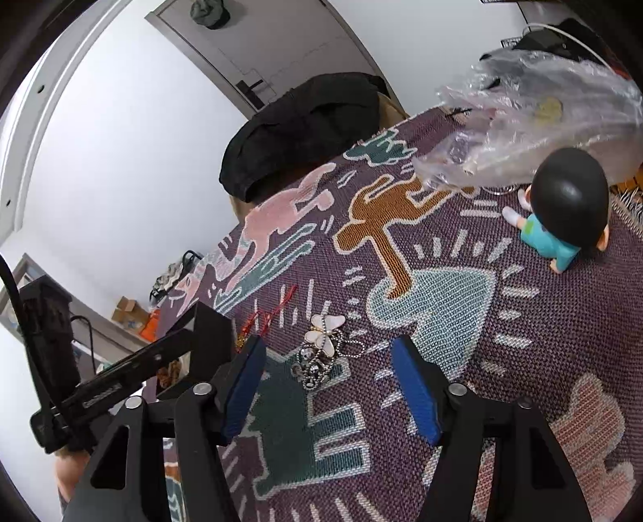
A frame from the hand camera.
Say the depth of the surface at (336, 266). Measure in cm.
27.7cm
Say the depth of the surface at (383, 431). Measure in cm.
14.2cm
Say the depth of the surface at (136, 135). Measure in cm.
119.7cm
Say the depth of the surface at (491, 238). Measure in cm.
18.0cm
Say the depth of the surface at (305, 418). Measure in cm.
18.2cm
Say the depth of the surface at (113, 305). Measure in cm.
199.2cm
